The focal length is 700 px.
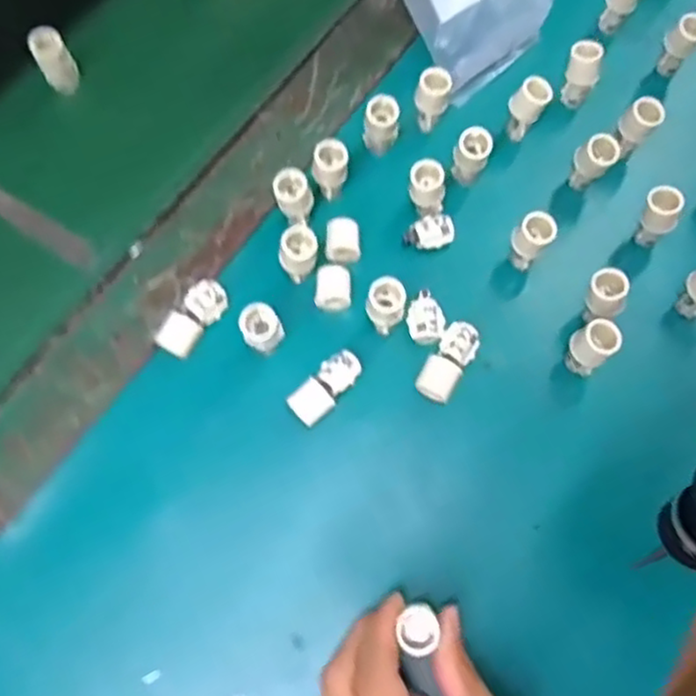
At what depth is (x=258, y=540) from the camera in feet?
1.193

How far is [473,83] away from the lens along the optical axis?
0.447 meters

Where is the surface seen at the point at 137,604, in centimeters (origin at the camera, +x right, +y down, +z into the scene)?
(-10.2, 12.4, 35.7)

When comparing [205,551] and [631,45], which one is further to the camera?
[631,45]

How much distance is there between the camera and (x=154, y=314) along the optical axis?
1.325 feet

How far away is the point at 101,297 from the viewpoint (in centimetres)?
40.5

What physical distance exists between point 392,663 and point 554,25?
17.06 inches

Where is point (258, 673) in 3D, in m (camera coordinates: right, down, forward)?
(-0.042, 0.153, 0.348)

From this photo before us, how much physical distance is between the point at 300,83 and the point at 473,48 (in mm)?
114

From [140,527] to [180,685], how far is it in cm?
7.5

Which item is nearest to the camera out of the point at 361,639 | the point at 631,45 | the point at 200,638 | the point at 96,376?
the point at 361,639

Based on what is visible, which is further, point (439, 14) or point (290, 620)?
point (439, 14)

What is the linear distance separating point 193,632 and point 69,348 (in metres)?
0.165

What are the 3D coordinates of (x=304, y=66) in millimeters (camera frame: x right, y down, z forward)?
(-29, -189, 459)

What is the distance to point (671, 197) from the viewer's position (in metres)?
0.376

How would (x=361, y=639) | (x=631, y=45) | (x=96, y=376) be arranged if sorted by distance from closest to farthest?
(x=361, y=639)
(x=96, y=376)
(x=631, y=45)

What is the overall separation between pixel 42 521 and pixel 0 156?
0.854ft

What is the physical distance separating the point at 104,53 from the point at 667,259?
408 mm

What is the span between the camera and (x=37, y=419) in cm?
38.6

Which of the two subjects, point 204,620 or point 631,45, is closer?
point 204,620

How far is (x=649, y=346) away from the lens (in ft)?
1.313

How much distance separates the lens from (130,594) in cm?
35.8

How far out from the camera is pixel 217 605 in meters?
0.355
